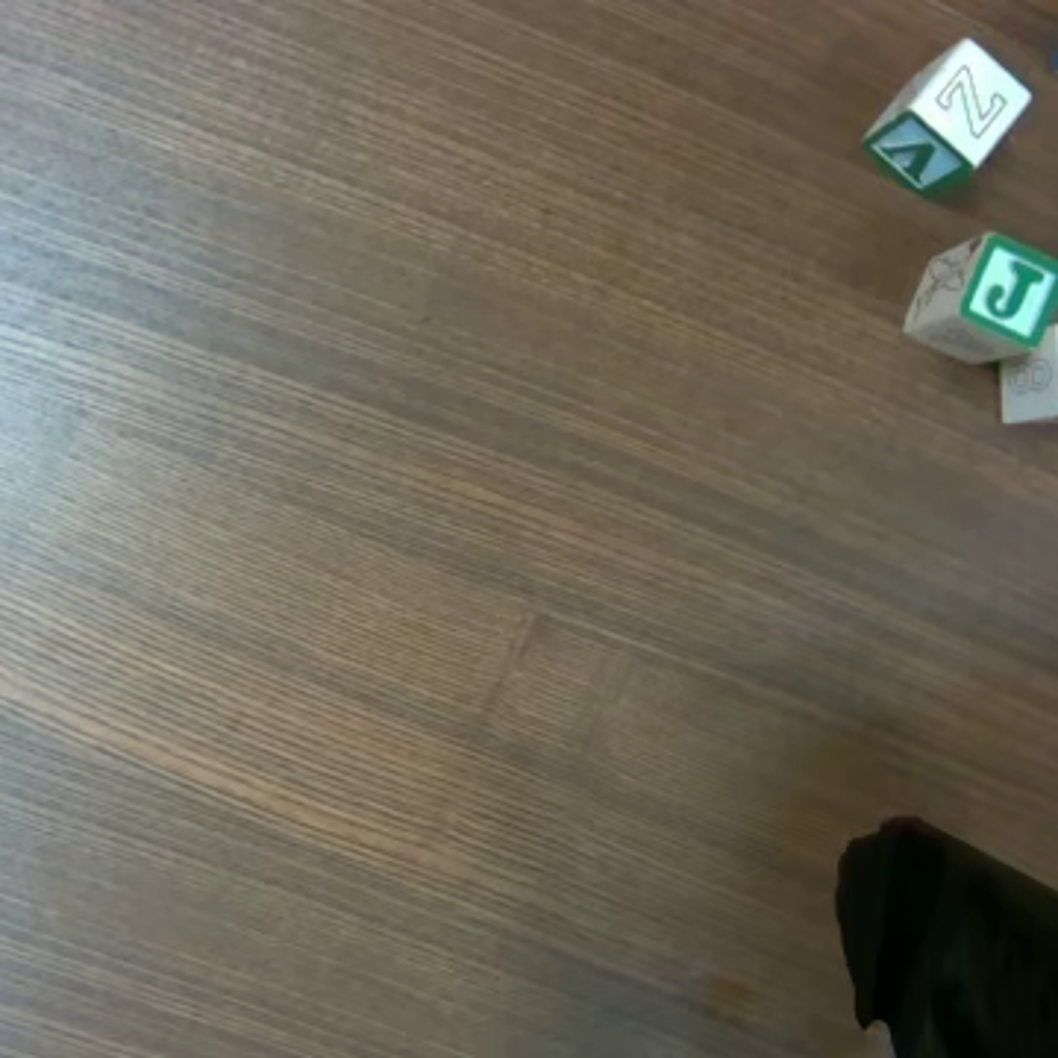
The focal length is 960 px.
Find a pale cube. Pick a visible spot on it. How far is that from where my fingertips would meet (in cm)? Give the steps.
Where the fingertips would meet: pixel (397, 869), depth ≈ 9.5 cm
Pale cube: pixel (965, 101), depth ≈ 30.5 cm
Ahead = object depth - fingertip depth = 30.5 - 9.5 = 21.0 cm
Right of the fingertips ≈ 18.1 cm
Down from the fingertips ≈ -17.2 cm
Total distance = sqrt(ahead^2 + right^2 + down^2) = sqrt(21.0^2 + 18.1^2 + (-17.2)^2) = 32.6 cm
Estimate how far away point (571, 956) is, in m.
0.327
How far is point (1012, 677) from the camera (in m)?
0.338
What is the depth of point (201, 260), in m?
0.316
